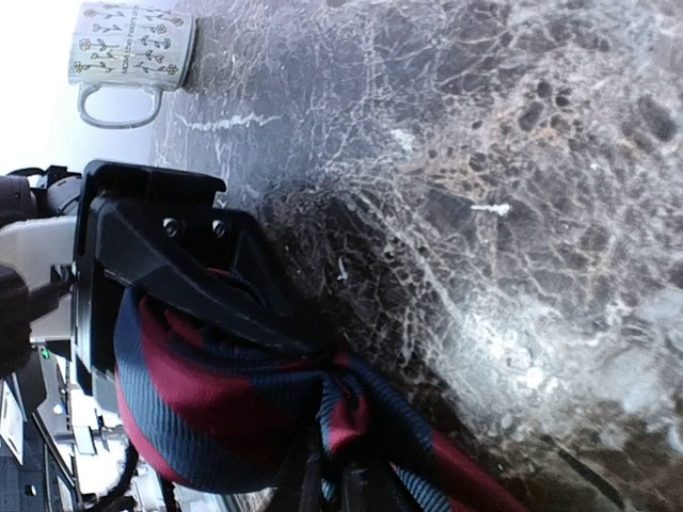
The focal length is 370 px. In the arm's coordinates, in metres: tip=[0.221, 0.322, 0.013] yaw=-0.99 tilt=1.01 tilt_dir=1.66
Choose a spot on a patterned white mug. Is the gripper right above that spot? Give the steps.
Patterned white mug: at (136, 47)
Where the gripper would land: (332, 442)
Offset right in the image ≈ -0.241 m
Offset up in the image ≈ 0.234 m
Image right, in the arm's axes = (cos(yaw), sin(yaw)) = (cos(-0.99), sin(-0.99)) = (0.549, -0.836)
Image up, in the arm's axes = (-sin(yaw), cos(yaw)) = (0.836, 0.549)
Move = offset right × image right + offset up × image up = -0.241 × (0.549, -0.836) + 0.234 × (0.836, 0.549) = (0.063, 0.330) m
Goal = tip + move = (0.221, 0.322) + (0.063, 0.330) = (0.284, 0.652) m
Distance to move = √(0.063² + 0.330²) = 0.336 m
Lined up (within 0.02 m)? 0.336 ≥ 0.02, so no
